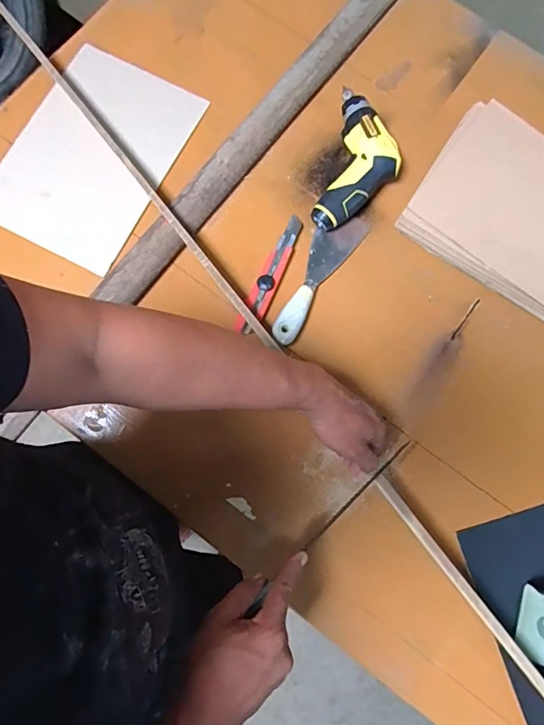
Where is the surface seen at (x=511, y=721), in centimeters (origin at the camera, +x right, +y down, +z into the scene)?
(26.8, 40.3, 51.0)

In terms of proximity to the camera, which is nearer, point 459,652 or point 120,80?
point 459,652

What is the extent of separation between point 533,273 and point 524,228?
0.200 feet

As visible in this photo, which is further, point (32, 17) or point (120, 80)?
point (32, 17)

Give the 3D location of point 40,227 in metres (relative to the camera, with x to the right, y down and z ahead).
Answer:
(-0.326, -0.190, 0.641)

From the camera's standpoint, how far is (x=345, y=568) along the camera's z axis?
54.2 cm

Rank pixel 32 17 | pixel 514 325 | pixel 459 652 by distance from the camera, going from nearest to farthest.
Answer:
pixel 459 652 < pixel 514 325 < pixel 32 17

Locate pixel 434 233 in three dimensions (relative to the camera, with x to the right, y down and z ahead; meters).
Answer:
(0.214, -0.169, 0.598)

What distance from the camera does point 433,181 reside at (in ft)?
1.970

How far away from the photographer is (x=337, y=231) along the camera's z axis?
2.026ft

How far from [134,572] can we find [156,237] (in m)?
0.418

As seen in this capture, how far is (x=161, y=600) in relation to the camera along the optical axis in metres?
0.368

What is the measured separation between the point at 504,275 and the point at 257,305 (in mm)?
324

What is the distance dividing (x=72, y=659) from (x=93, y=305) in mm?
217

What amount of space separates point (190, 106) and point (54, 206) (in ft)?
0.783

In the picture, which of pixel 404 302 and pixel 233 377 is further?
pixel 404 302

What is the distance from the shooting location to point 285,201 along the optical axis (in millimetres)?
628

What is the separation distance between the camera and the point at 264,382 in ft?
1.310

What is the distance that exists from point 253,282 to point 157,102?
12.17 inches

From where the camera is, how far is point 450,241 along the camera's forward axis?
23.54 inches

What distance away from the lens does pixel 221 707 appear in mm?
351

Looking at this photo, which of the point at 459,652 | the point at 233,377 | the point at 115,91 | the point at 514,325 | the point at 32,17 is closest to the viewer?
the point at 233,377

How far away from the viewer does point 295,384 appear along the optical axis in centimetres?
42.4
